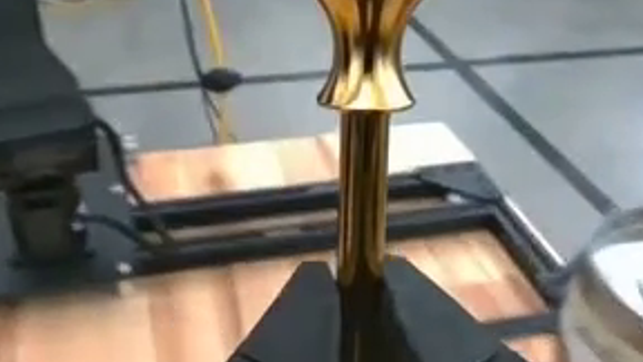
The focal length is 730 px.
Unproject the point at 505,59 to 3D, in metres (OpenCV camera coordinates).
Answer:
(0.767, -0.512, 3.077)

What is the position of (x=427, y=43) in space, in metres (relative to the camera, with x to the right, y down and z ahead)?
(0.459, -0.605, 3.201)

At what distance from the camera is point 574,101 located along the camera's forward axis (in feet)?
9.084

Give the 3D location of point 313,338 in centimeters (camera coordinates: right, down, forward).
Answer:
(-0.1, 1.7, 7.7)

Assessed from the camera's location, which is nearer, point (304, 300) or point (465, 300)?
point (304, 300)

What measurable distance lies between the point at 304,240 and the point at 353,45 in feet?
1.647

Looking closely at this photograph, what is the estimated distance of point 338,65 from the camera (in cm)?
9.6

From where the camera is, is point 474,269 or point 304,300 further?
point 474,269

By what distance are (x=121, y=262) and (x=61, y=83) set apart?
0.144 metres

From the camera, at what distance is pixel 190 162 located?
2.305 ft

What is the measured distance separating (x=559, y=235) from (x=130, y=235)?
5.661 feet

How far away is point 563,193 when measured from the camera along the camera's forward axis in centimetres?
225.3

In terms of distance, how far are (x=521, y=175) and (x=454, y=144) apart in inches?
65.09

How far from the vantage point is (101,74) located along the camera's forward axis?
9.334 ft

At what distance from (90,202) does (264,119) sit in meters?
2.010

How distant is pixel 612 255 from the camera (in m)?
0.233

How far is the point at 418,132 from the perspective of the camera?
766 mm

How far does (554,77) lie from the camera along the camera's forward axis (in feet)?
9.677

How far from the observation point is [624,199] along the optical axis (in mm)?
2242

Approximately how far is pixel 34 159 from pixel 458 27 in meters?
3.067
